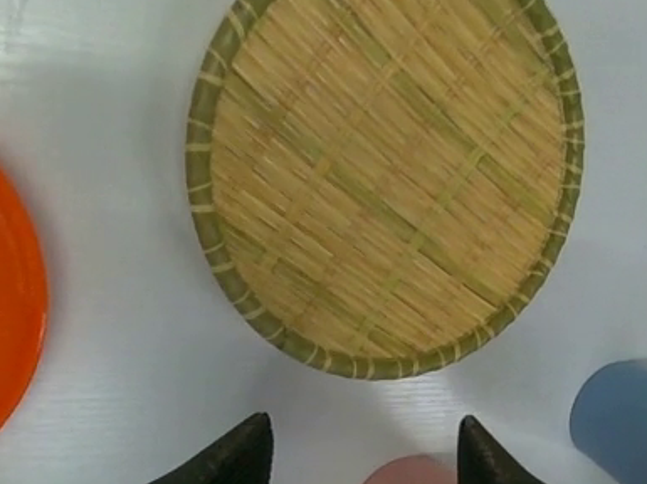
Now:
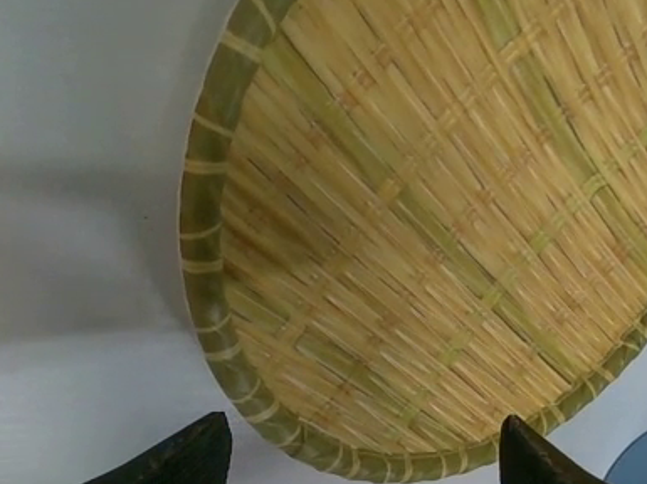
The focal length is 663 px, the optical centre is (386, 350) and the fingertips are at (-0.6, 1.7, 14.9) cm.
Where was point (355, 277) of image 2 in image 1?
[308, 226]
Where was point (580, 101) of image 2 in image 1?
[448, 99]
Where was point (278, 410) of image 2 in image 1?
[264, 312]
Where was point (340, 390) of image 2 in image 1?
[310, 306]
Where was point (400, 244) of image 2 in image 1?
[337, 203]
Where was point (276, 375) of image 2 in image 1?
[262, 290]
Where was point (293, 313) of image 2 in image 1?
[268, 248]
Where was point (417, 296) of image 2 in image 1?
[358, 240]
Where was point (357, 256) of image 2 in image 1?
[307, 211]
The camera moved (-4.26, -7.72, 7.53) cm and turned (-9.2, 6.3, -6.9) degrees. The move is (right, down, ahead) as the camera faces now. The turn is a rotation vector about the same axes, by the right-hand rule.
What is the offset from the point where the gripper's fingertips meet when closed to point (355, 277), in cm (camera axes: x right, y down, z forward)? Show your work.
Match in image 1: (308, 226)
Lens distortion: small
Without the rotation = (308, 226) rotated by (9.2, -6.3, 6.9) degrees = (251, 94)
Parallax in y = 94 − 277 = -183 px
Pixels from centre = 94 − 350 = -256 px
Depth = (focal length × move down − pixels from centre × move ahead) ÷ parallax = (663 × (-7.72) − (-256) × 7.53) ÷ (-183) = (-5118.36 − (-1927.68)) ÷ (-183) = -3190.68 ÷ (-183) = 17.4 cm
Right of the camera = (x − centre x) × depth ÷ focal length = (355 − 386) × 17.4 ÷ 663 = -0.8 cm
Down from the camera = (y − centre y) × depth ÷ focal length = (277 − 350) × 17.4 ÷ 663 = -1.9 cm
From the fingertips = (right, down, depth) − fingertips = (-0.8, -1.9, 17.4) − (-0.6, 1.7, 14.9) = (-0.2, -3.6, 2.5) cm
Between the fingers? no
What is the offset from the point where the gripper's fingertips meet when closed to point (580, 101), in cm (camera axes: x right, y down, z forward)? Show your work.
Match in image 1: (448, 99)
Lens distortion: small
Without the rotation = (448, 99) rotated by (9.2, -6.3, 6.9) degrees = (415, -23)
Parallax in x = 415 − 580 = -165 px
Pixels from centre = 415 − 386 = 29 px
Depth = (focal length × move right − pixels from centre × move ahead) ÷ parallax = (663 × (-4.26) − 29 × 7.53) ÷ (-165) = (-2824.38 − 218.37) ÷ (-165) = -3042.75 ÷ (-165) = 18.4 cm
Right of the camera = (x − centre x) × depth ÷ focal length = (580 − 386) × 18.4 ÷ 663 = 5.4 cm
Down from the camera = (y − centre y) × depth ÷ focal length = (101 − 350) × 18.4 ÷ 663 = -6.9 cm
From the fingertips = (right, down, depth) − fingertips = (5.4, -6.9, 18.4) − (-0.6, 1.7, 14.9) = (6.0, -8.6, 3.5) cm
Between the fingers? no
